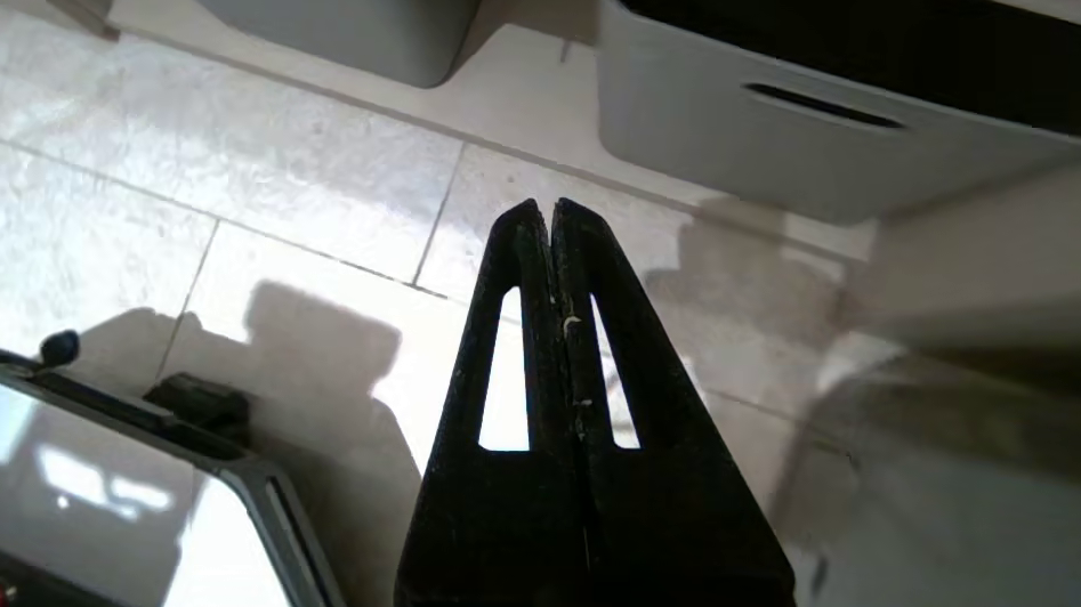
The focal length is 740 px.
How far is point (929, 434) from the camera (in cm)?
43.0
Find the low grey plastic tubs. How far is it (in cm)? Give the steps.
Location: (827, 108)
Edge pixels: (600, 28), (1077, 155)
Span in pixels = √((1077 - 600)² + (155 - 28)²) = 494 px
True span ≈ 23.2 cm
Depth = focal length × true span / span in pixels = 740 × 23.2 / 494 = 34.8 cm
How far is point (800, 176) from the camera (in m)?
0.51
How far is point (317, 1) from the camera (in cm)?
51.8
